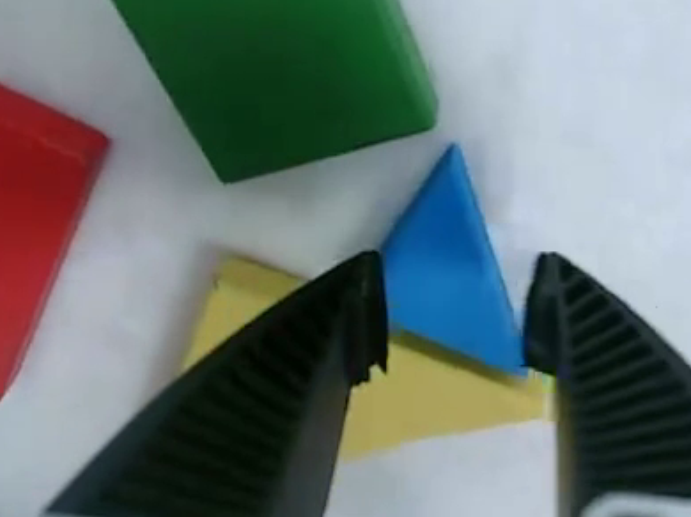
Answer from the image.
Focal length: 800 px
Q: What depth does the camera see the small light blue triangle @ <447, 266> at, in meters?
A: 0.133 meters.
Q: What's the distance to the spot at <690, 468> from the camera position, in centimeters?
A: 8.5 centimeters.
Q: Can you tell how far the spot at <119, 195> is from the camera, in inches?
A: 5.7 inches.
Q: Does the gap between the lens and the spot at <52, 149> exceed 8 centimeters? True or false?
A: True.
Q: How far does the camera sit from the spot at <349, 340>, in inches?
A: 4.7 inches.
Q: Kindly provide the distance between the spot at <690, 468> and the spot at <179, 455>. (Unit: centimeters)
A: 5.6 centimeters.
